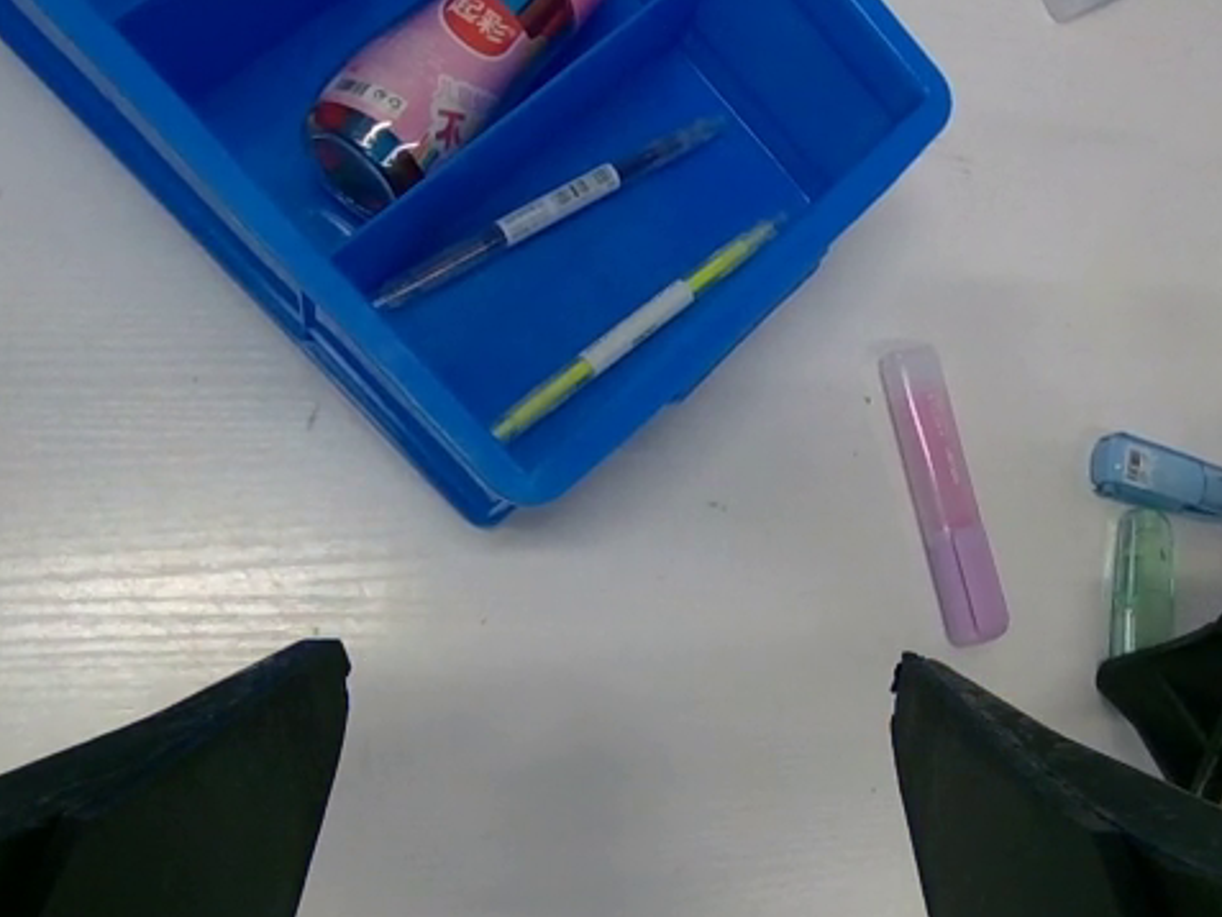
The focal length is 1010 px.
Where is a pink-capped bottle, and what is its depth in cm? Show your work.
Pixel: (423, 88)
Edge pixels: (424, 9), (503, 93)
Size in the image = sqrt((503 - 424)^2 + (93 - 9)^2) = 115 px
Physical size ≈ 3.4 cm
Distance from the camera = focal length * physical size / size in the image = 1010 * 3.4 / 115 = 29.9 cm
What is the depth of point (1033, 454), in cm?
41.1
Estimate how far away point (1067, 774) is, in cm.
9.4
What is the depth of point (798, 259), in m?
0.29
